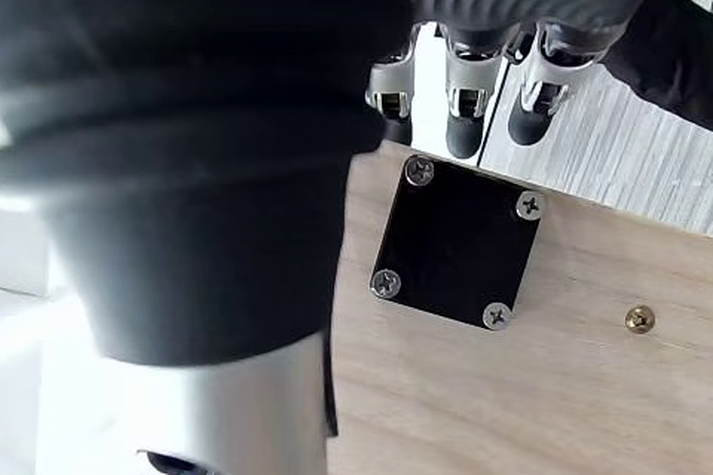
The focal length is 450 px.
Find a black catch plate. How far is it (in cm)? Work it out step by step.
Position in the image: (477, 259)
Edge pixels: (436, 313), (477, 173)
Size in pixels = √((477 − 436)² + (313 − 173)²) = 146 px
Actual size ≈ 5.7 cm
Depth = focal length × actual size ÷ size in pixels = 450 × 5.7 ÷ 146 = 17.6 cm
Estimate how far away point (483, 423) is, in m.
0.180
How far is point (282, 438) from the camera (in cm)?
6.4
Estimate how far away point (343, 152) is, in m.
0.061
